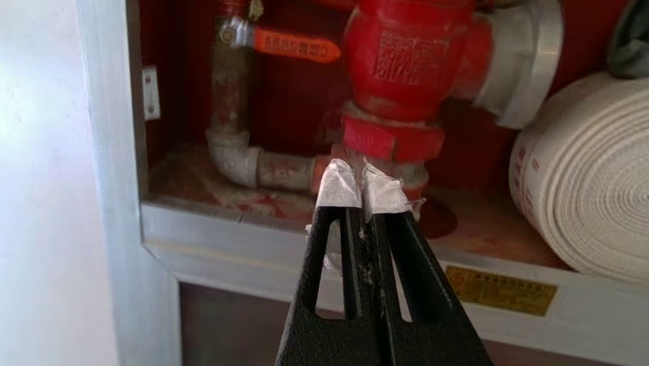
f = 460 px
Going straight from the surface at (202, 68) to the surface at (300, 28) covers 10.4 cm.
Going straight from the surface at (151, 231) to the surface at (369, 37) covers 23.8 cm.
Going straight from the surface at (315, 7) to the surface at (3, 28) covers 39.8 cm.
The surface at (300, 28) sits 44.3 cm from the camera.
